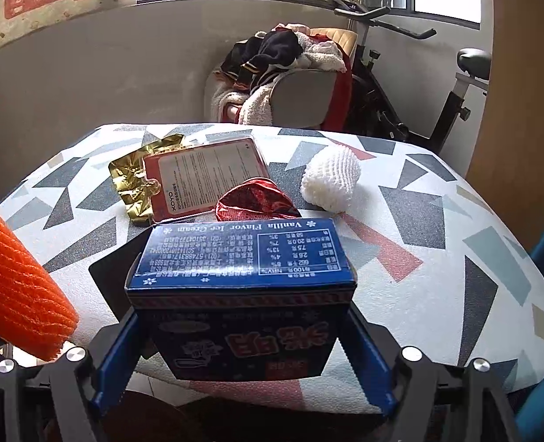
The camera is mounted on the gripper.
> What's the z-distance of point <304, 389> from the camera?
Around 0.166 m.
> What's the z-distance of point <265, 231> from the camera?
Around 0.108 m.
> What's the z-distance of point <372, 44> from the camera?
Around 1.257 m.
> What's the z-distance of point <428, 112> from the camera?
Around 1.114 m.
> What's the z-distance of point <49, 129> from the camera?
Around 0.953 m.
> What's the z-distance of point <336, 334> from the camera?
Around 0.106 m.
